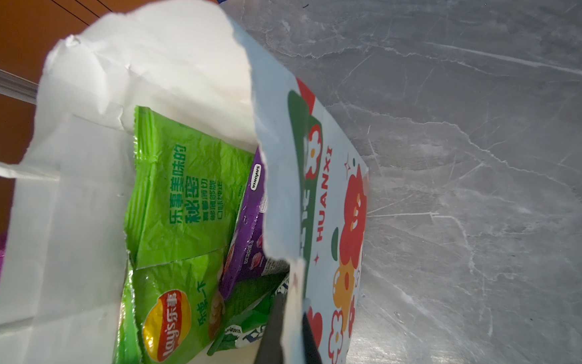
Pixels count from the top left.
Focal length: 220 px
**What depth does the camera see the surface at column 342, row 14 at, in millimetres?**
~342 mm

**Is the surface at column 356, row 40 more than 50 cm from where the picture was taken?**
no

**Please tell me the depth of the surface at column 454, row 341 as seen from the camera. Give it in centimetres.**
~25.6 cm

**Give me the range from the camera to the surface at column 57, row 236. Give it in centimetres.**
~11.8 cm

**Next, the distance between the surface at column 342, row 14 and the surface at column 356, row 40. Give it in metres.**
~0.051 m

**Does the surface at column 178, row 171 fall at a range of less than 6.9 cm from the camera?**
no

